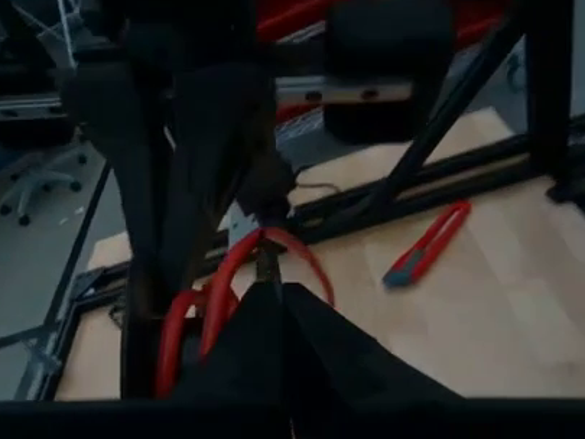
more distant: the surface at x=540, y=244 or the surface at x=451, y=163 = The surface at x=451, y=163.
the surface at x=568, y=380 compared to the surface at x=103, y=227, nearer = The surface at x=568, y=380.
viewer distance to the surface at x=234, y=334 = 77 mm.
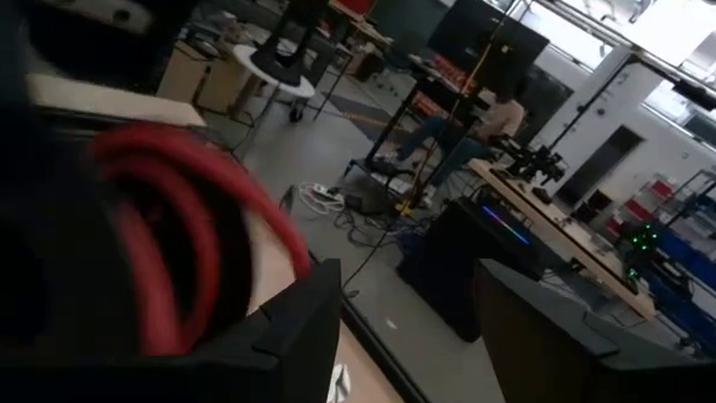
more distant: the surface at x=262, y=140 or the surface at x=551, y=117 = The surface at x=551, y=117.
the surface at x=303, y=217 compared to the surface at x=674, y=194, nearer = The surface at x=303, y=217.
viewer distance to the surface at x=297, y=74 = 1833 mm.
